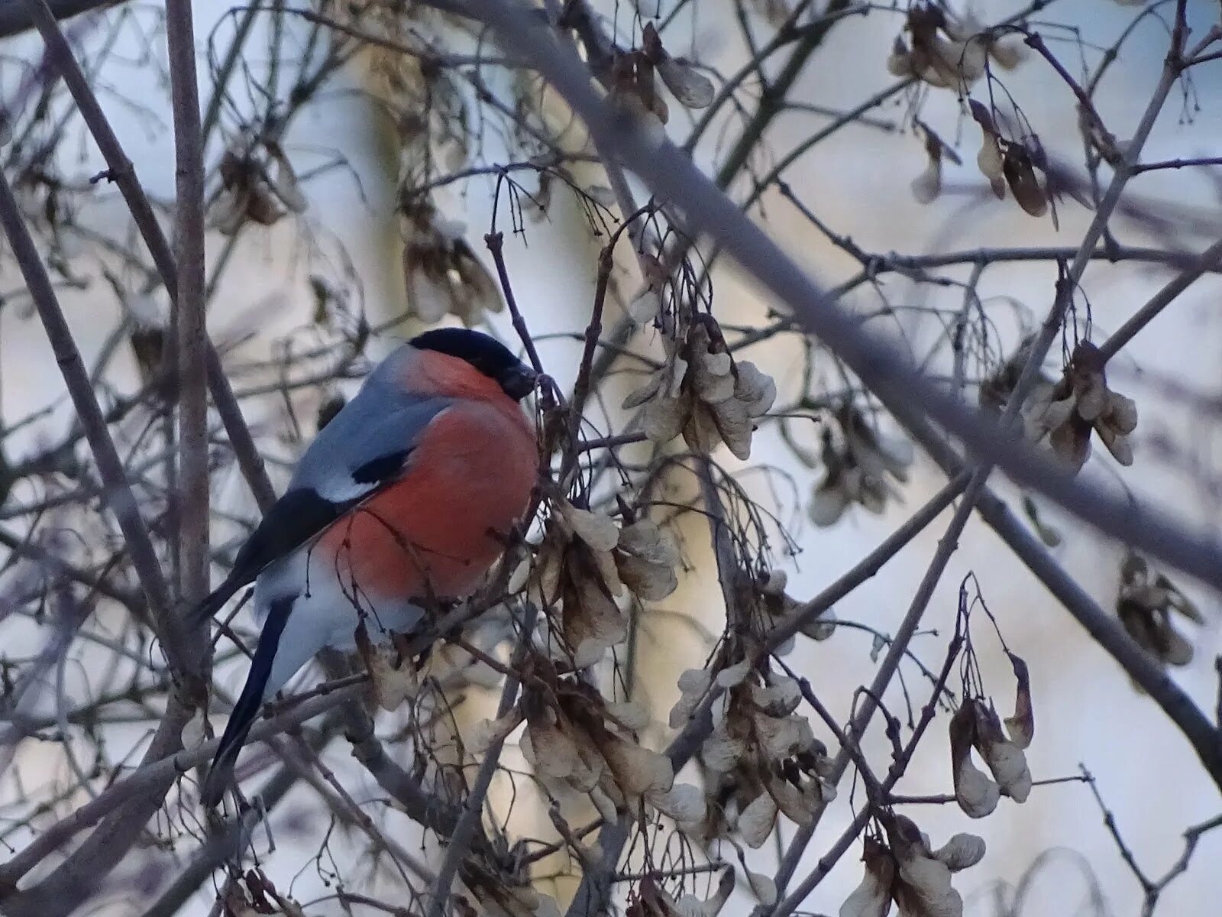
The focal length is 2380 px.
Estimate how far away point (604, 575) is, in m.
0.472
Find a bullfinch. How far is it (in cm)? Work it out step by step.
Location: (384, 513)
Opposite edges: (201, 795), (512, 354)
Span in pixels = sqrt((512 - 201)**2 + (795 - 354)**2) = 540 px
Actual span ~ 14.5 cm
Distance from the camera = focal length * actual span / span in pixels = 2380 * 14.5 / 540 = 63.9 cm
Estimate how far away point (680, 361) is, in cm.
48.1
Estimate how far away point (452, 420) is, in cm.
66.2
